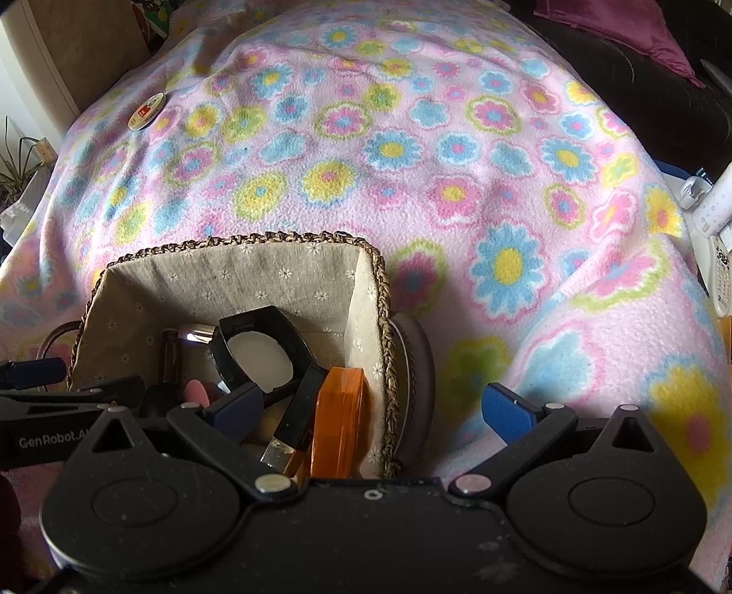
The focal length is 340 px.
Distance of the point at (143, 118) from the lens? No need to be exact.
36 cm
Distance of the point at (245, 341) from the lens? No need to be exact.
23 cm
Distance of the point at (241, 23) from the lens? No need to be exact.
53 cm
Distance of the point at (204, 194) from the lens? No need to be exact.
30 cm
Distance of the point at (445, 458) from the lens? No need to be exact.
21 cm
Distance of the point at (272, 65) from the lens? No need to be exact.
40 cm
